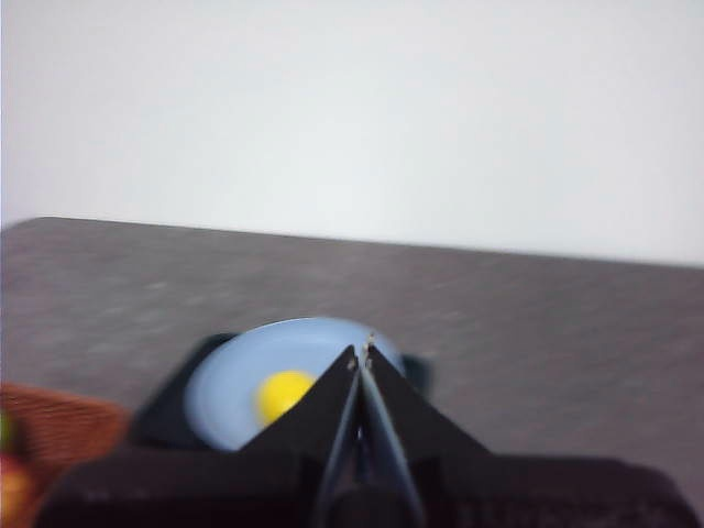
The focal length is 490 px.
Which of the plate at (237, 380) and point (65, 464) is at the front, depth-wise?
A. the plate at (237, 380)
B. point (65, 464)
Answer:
B
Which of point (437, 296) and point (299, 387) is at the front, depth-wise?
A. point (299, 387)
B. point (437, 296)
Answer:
A
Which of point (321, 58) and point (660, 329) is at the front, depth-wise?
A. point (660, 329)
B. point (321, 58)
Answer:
A
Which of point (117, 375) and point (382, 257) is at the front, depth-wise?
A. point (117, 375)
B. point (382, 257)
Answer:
A
